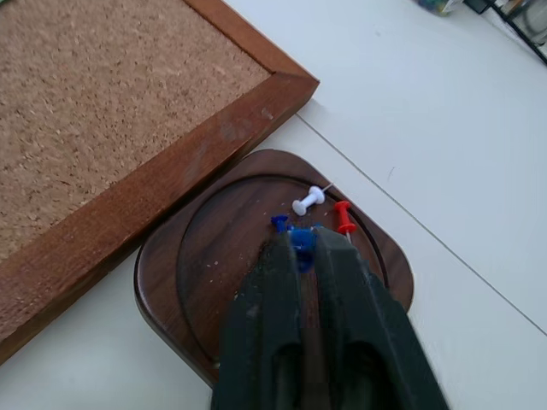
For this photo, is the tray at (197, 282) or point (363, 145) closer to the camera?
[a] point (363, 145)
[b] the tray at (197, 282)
b
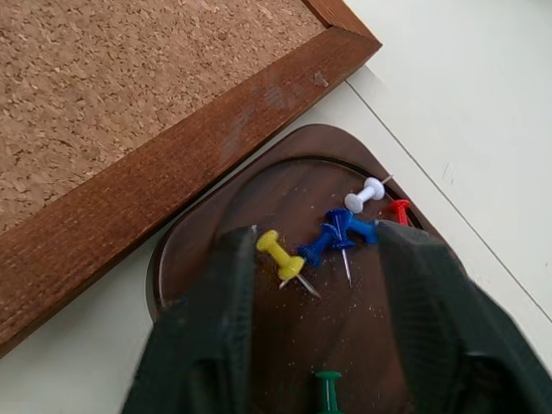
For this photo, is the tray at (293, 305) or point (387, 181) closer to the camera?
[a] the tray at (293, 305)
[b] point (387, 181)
a
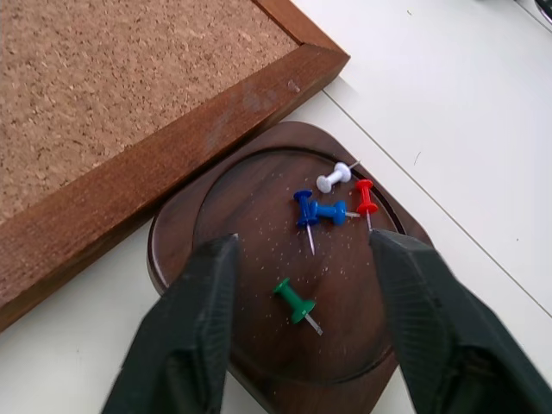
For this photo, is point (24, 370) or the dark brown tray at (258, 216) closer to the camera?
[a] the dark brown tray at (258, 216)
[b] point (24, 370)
b
